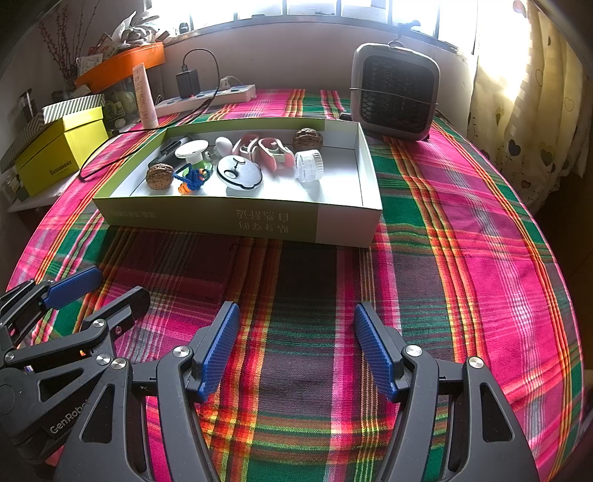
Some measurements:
the surface at (291, 201) compared to the surface at (311, 368), nearer	surface at (311, 368)
the surface at (438, 232) compared to the surface at (206, 324), nearer	surface at (206, 324)
the surface at (326, 281) compared to the surface at (318, 71), nearer	surface at (326, 281)
